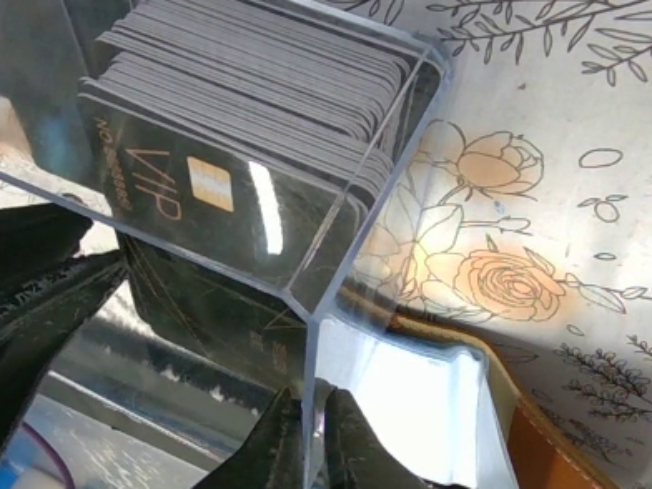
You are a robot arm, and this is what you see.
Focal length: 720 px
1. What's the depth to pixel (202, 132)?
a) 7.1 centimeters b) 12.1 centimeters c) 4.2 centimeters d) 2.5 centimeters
b) 12.1 centimeters
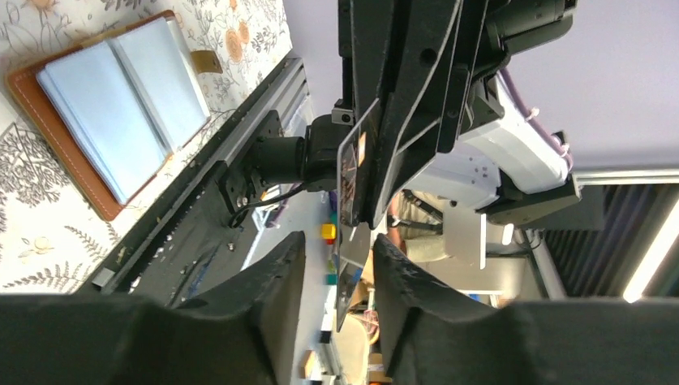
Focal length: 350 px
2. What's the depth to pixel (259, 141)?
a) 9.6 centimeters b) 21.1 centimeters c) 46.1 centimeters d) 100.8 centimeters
c) 46.1 centimeters
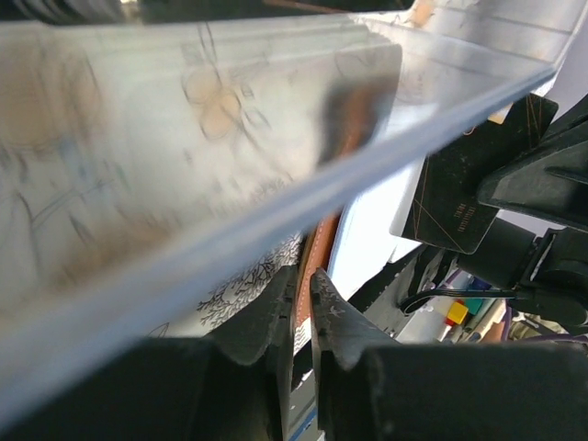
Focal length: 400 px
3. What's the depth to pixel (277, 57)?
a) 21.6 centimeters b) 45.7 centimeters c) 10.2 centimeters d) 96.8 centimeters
c) 10.2 centimeters
